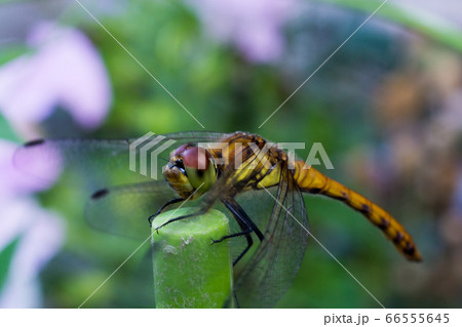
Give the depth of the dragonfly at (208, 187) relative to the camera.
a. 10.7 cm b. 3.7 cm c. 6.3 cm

a

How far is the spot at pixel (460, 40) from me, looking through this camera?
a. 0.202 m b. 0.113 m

b

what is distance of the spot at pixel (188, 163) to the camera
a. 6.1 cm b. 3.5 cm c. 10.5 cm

c

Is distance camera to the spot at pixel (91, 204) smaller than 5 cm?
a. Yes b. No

b

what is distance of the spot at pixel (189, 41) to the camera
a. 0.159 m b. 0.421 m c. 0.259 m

a

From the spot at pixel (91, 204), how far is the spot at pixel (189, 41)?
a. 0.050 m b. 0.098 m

a

